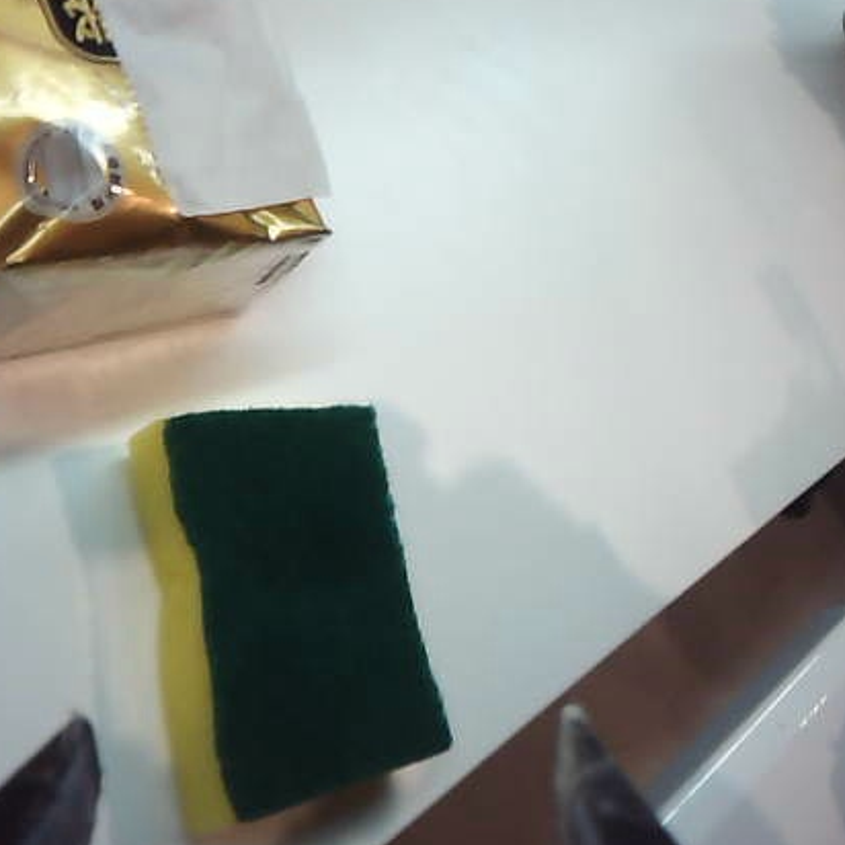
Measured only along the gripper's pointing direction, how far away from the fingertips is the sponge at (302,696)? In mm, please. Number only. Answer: 104
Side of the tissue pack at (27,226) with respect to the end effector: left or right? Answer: left
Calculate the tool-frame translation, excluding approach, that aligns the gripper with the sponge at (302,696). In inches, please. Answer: 0.8 left and 4.1 down
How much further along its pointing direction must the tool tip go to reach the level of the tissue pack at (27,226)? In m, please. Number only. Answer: 0.127
